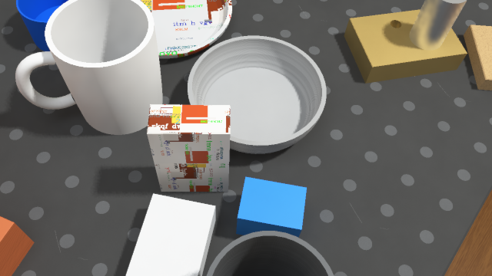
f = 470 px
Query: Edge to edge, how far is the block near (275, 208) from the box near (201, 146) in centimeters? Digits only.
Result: 1.3
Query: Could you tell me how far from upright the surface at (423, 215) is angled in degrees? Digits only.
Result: 90
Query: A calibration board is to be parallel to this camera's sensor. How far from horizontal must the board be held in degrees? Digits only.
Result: 32
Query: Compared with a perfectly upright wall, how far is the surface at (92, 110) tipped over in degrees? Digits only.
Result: 3
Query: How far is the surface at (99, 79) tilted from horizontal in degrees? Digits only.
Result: 89
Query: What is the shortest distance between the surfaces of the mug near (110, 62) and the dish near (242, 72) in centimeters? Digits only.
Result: 2.3
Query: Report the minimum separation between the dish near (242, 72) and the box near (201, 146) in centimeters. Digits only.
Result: 0.5
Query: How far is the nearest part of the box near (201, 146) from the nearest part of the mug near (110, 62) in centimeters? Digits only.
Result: 4.0
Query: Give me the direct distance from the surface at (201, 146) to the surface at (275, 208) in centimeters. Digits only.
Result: 7.3
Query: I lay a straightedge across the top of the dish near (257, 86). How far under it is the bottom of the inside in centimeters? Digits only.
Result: 2.9
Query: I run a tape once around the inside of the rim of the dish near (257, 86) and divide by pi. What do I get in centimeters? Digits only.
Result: 11.0
